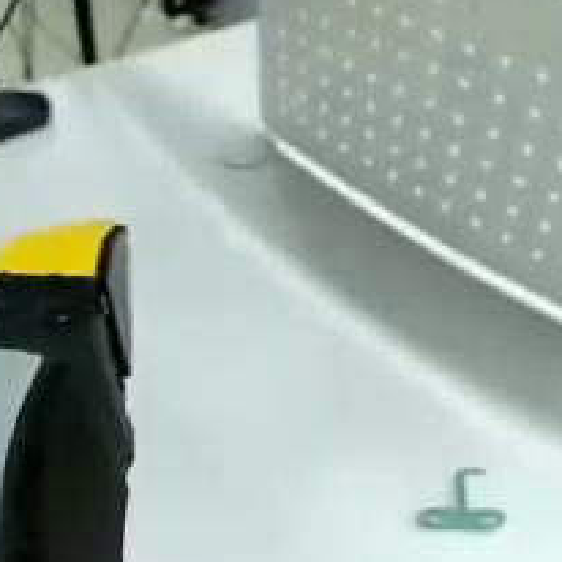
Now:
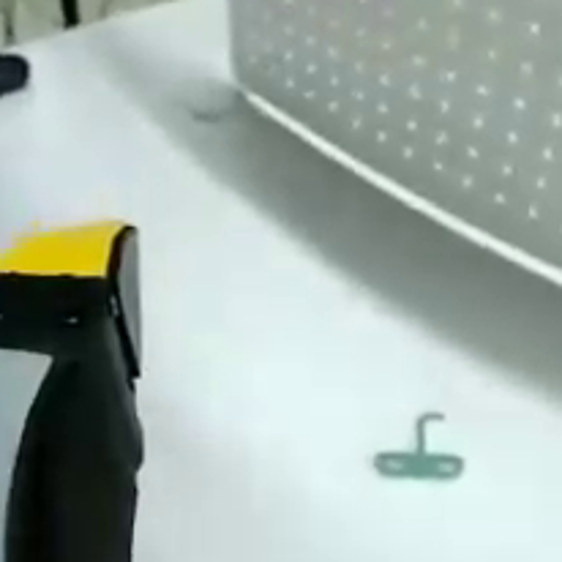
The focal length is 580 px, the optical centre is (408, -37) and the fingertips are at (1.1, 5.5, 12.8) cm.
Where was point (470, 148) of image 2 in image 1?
[510, 205]
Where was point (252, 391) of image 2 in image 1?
[289, 447]
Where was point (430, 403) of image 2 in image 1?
[470, 459]
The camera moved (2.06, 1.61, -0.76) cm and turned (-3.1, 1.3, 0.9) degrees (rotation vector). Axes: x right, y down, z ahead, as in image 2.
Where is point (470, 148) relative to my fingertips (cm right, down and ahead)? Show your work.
Same point in image 1: (510, 205)
Lens distortion: too large to triangulate
Depth by eye ≈ 37.2 cm
Right of the camera ≈ 4.1 cm
Down from the camera ≈ 12.4 cm
Offset = (right, down, depth) − fingertips = (4.1, 12.4, 37.2) − (1.1, 5.5, 12.8) = (3.0, 6.9, 24.4) cm
Between the fingers? no
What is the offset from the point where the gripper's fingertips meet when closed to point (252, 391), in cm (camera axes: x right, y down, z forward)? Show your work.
Same point in image 1: (289, 447)
Lens distortion: too large to triangulate
Depth by eye ≈ 25.2 cm
Right of the camera ≈ -8.8 cm
Down from the camera ≈ 24.1 cm
Offset = (right, down, depth) − fingertips = (-8.8, 24.1, 25.2) − (1.1, 5.5, 12.8) = (-9.9, 18.6, 12.4) cm
Between the fingers? no
